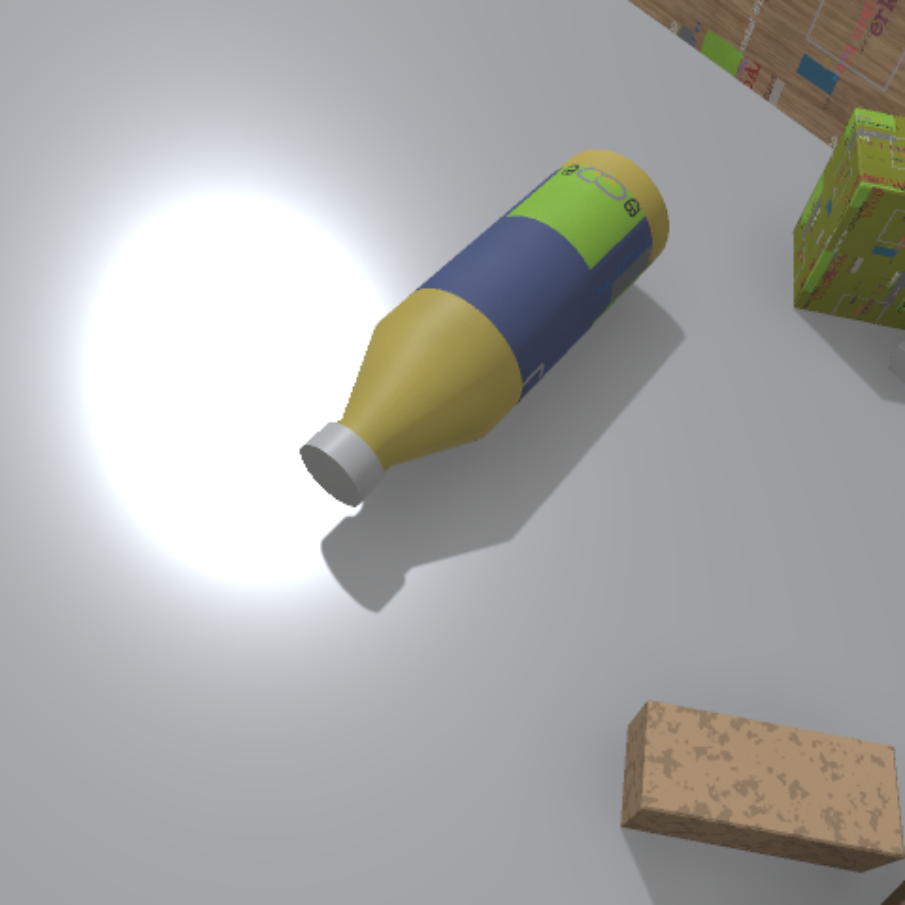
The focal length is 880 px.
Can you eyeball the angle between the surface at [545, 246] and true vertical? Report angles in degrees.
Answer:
80 degrees
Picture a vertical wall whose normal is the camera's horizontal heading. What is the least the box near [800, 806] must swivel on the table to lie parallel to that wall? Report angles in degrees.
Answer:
10 degrees
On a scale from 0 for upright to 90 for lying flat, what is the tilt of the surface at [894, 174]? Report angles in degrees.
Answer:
90 degrees
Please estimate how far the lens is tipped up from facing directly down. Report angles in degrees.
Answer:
33 degrees
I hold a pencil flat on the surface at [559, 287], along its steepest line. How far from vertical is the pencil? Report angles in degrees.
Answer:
50 degrees
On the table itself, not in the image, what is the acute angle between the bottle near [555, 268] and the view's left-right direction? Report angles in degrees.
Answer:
51 degrees
